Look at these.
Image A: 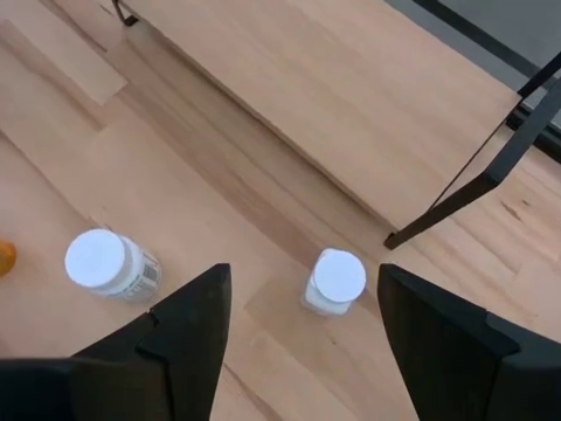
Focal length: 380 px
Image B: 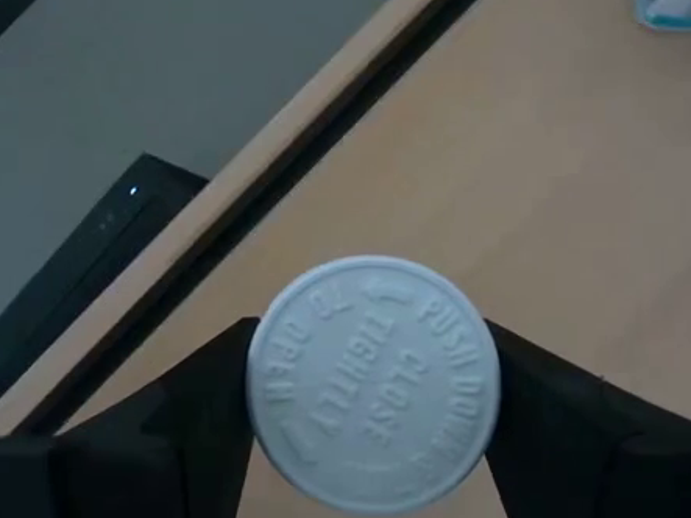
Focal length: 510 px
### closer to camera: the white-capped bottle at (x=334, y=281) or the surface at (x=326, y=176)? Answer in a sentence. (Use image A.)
The white-capped bottle at (x=334, y=281) is closer.

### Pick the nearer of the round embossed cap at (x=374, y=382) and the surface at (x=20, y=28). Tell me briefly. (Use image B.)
The round embossed cap at (x=374, y=382), I think.

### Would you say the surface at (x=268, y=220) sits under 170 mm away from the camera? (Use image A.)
nope

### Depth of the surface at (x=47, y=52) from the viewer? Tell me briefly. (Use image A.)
Maybe 438 mm.

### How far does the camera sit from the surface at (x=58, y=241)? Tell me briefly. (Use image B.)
1102 mm or so.

